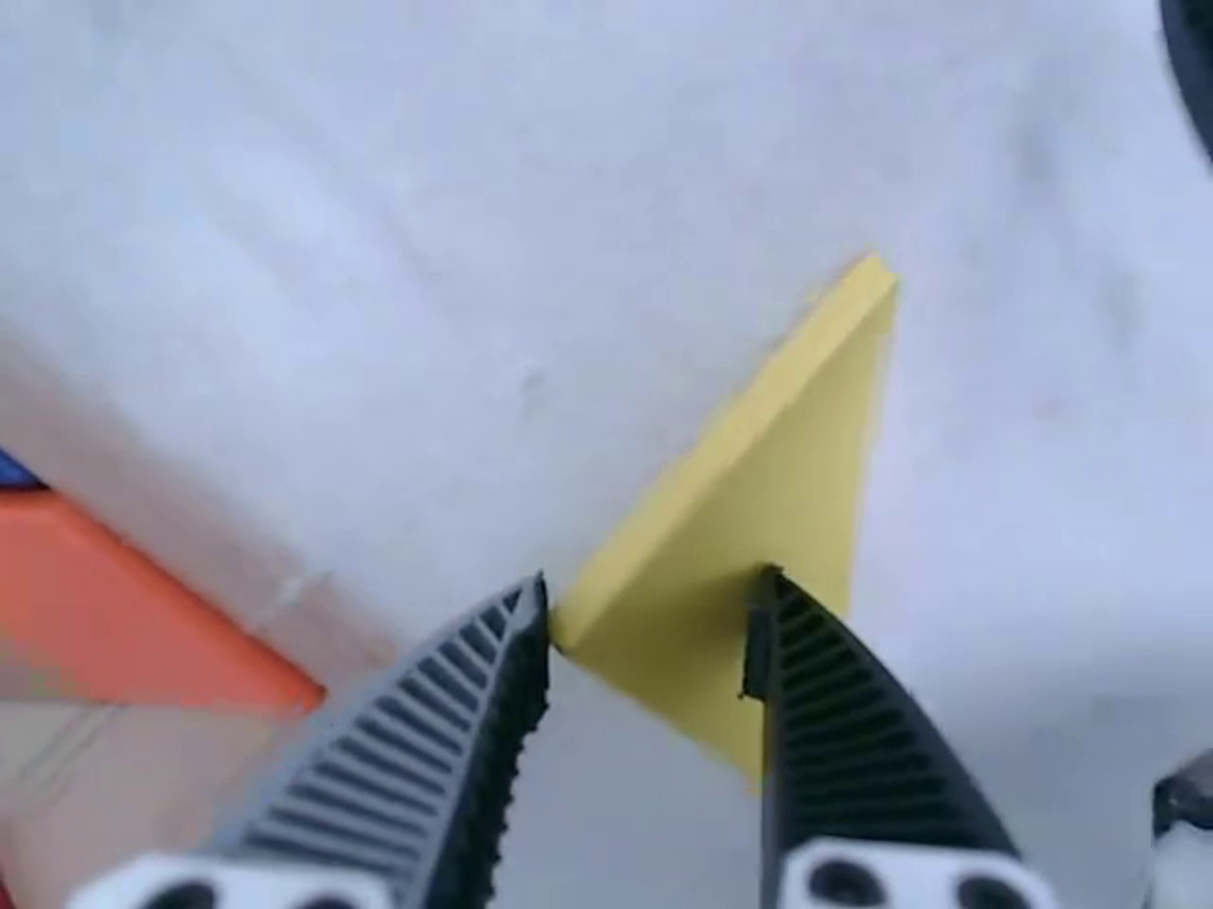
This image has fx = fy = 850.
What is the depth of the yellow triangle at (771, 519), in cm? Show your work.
Physical span ≈ 6.0 cm
Opposite edges: (649, 704), (886, 346)
Apparent span = √((886 − 649)² + (704 − 346)²) = 429 px
Distance from the camera = focal length × physical span / apparent span = 850 × 6.0 / 429 = 11.9 cm
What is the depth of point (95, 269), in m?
0.114
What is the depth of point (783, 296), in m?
0.114
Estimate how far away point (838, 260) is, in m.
0.112
